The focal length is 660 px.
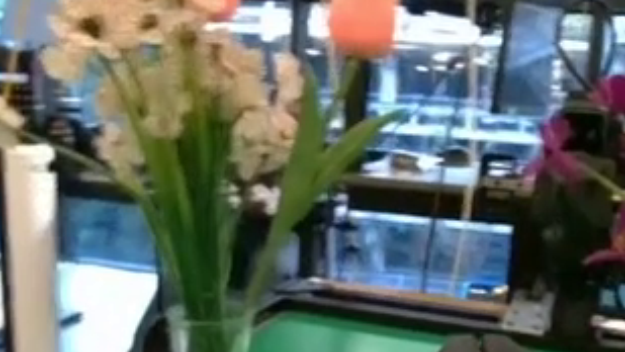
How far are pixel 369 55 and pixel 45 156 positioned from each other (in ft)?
6.84

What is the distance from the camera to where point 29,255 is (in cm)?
221.1

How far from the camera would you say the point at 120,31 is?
297 mm

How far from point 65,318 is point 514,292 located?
2.92 m

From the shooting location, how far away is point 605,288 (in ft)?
2.29

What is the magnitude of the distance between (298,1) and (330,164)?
3.42 metres

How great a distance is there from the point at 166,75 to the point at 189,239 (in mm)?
82

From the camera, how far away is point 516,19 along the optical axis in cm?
105.3

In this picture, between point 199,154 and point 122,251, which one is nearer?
point 199,154

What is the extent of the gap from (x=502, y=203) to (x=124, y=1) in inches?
34.64

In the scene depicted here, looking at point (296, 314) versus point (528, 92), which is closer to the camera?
point (296, 314)

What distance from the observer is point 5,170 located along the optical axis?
7.074 feet

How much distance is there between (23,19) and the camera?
11.693ft

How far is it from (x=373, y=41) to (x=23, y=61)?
227.9 cm

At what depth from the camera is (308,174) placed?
0.33m

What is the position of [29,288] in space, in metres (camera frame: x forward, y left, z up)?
(2.233, 0.892, -0.367)

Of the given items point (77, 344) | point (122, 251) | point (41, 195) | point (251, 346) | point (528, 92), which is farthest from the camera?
point (122, 251)

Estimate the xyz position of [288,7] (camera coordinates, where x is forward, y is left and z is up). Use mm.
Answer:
(3617, 105, 874)

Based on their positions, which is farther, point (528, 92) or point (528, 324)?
point (528, 92)

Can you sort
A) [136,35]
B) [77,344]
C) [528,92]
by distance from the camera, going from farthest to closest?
[77,344], [528,92], [136,35]

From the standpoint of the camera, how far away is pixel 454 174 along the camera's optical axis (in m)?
1.16

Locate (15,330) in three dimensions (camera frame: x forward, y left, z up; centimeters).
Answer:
(226.0, 95.3, -51.1)

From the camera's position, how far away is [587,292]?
2.316 feet
